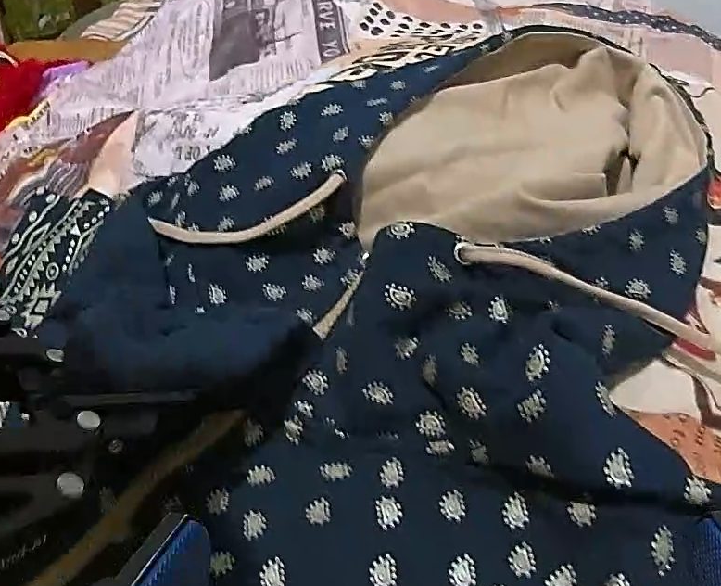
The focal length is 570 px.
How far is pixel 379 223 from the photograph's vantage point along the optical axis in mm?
305

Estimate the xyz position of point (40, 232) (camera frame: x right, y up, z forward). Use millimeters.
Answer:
(-245, 51, 382)

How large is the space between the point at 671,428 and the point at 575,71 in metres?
0.262

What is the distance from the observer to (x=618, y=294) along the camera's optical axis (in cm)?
24.5

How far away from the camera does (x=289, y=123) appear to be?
330 millimetres

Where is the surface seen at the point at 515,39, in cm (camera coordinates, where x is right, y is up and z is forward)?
(9.9, 17.6, 35.0)

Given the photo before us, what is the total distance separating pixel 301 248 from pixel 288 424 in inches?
4.14

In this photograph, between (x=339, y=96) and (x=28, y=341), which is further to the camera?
(x=339, y=96)

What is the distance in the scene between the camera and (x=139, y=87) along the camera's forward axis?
537mm

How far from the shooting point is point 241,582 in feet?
0.607

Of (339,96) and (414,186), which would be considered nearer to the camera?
(414,186)

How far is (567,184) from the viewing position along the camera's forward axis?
0.857 ft

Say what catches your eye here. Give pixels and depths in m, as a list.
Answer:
- navy hoodie [439, 465]: 0.210 m

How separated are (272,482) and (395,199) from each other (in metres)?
0.160

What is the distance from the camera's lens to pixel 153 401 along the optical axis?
18.7 cm

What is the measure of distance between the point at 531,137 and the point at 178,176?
22.3 centimetres

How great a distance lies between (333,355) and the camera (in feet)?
0.788

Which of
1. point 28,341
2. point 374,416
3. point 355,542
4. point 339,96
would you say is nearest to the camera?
point 28,341
